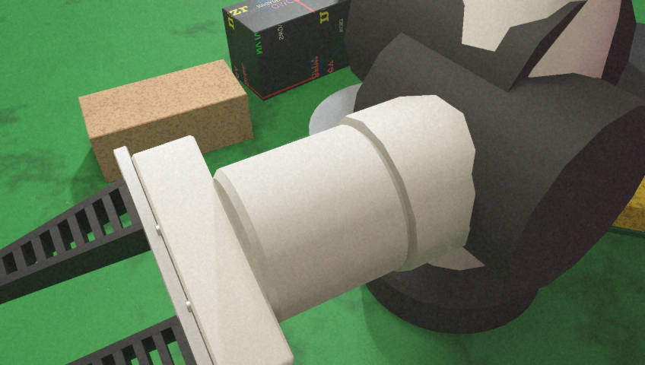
Q: Along the viewing direction, how far away is the box at 167,113?
1: 483 mm
2: 310 mm
A: 1
Q: How big is the depth gap between the spot at pixel 248,111 and the spot at pixel 525,30?
1: 271 mm
2: 132 mm
3: 64 mm
4: 31 mm
A: 1
Q: Estimate how far from the lens the spot at pixel 623,189 is.
1: 533 mm
2: 272 mm
3: 1042 mm
A: 2
Q: If you measured from the camera, would the spot at pixel 150,80 or the spot at pixel 532,226 be closer?
1: the spot at pixel 150,80
2: the spot at pixel 532,226
A: 2
Q: In the actual world, the spot at pixel 598,41 is how far from the box at 167,113?
1: 163 mm
2: 339 mm
A: 2
Q: What depth does the camera see the spot at pixel 598,41 at?
1: 249 mm
2: 420 mm
A: 1
